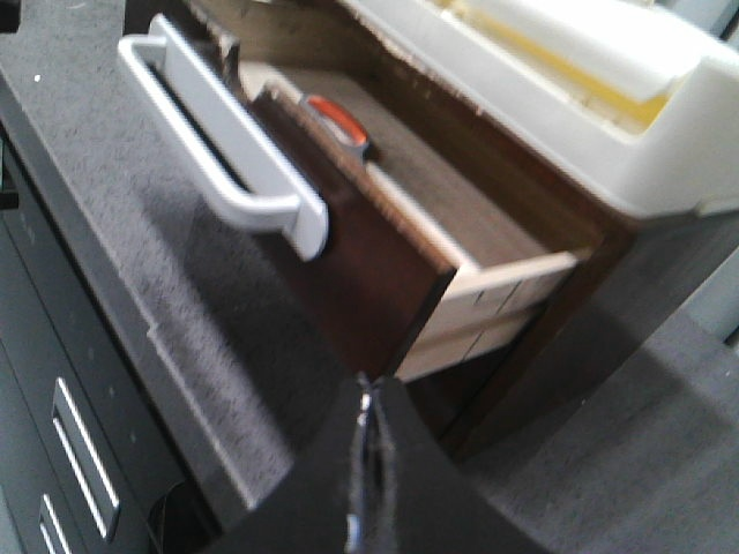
which one closer to camera, the spot at <696, 302> or the spot at <366, 476>?
Answer: spot at <366, 476>
How far back from the lens is the spot at <606, 473>, in inches? Just the number.
Answer: 17.2
Where along the depth axis is the spot at <711, 321>, counting from the camera, in inches? Just the number.
Answer: 28.3
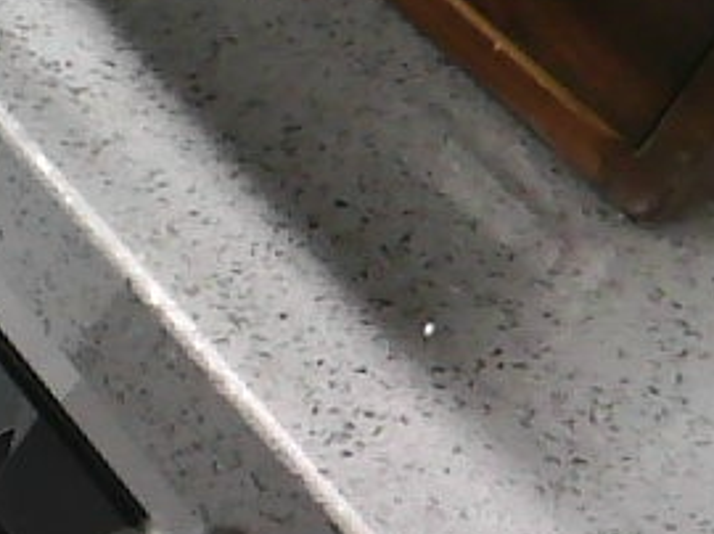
How far back from the lens is the spot at <271, 99>, in inches? Just the number.
Answer: 11.9
Where along the depth axis is the spot at <244, 194>, counting from the camera, in inches? Just the number.
Answer: 10.9
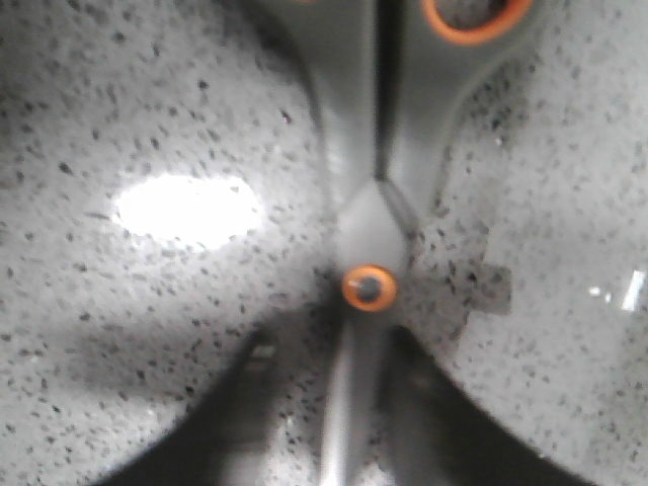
How far back from the lens is the spot at <53, 87>, in inches? Just the number.
Answer: 4.4
Where along the depth axis is the spot at <142, 31>, counting from the camera, in inches? Just the number.
Answer: 4.3
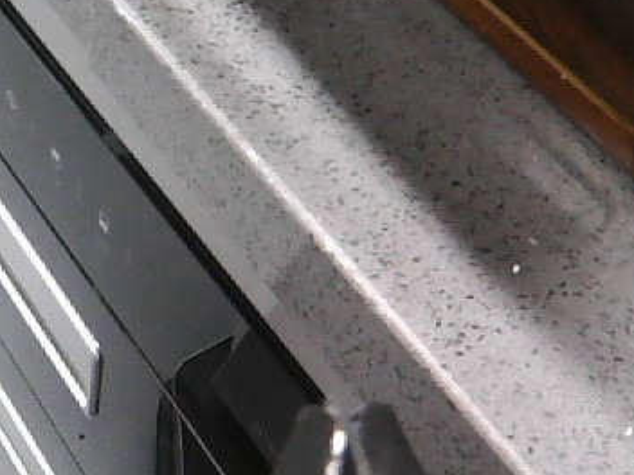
How far back from the lens is the spot at <175, 81>, in inches? Just the number.
Answer: 11.4
Where along the depth axis is the spot at <409, 238>, counting from the camera, in inches? Just the number.
Answer: 10.3
